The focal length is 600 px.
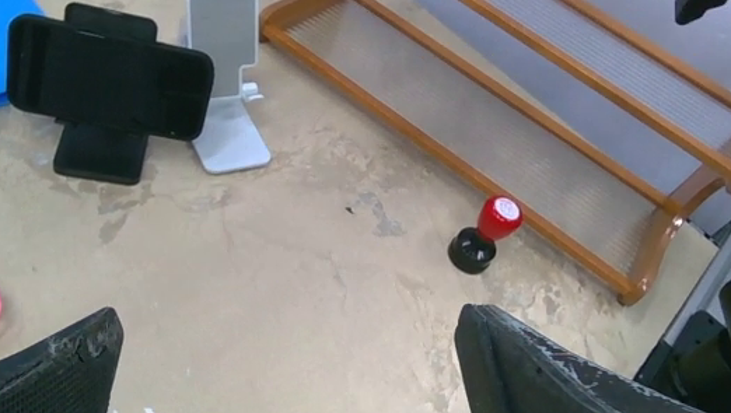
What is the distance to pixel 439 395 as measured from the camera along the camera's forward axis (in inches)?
18.56

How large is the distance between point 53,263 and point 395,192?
316 millimetres

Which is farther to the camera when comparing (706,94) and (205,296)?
(706,94)

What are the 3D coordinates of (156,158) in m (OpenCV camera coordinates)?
(-0.186, -0.042, 0.524)

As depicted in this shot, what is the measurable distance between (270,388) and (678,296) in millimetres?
455

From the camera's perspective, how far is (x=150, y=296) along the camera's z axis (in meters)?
0.44

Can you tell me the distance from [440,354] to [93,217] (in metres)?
0.30

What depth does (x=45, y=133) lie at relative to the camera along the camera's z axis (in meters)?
0.50

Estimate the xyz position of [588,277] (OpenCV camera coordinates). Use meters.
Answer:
(0.224, 0.072, 0.616)

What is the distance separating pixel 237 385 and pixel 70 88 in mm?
257

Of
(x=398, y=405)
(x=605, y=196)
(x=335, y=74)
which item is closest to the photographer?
(x=398, y=405)

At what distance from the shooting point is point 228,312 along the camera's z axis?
1.487 ft

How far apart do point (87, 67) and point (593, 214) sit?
20.89 inches

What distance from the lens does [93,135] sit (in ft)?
1.65

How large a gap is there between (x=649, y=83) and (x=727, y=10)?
0.14 m

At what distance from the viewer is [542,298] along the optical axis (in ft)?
1.89

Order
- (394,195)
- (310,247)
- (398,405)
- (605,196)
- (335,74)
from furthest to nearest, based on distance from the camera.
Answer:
(605,196) > (335,74) > (394,195) > (310,247) > (398,405)

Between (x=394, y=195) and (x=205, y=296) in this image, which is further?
(x=394, y=195)

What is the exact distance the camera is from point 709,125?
62.0cm

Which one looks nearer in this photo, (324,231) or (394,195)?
(324,231)

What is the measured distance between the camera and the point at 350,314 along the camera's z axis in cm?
49.2

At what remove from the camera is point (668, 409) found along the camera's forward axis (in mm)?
87

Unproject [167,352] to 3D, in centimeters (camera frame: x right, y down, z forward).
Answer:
(-14.1, 10.3, 41.7)
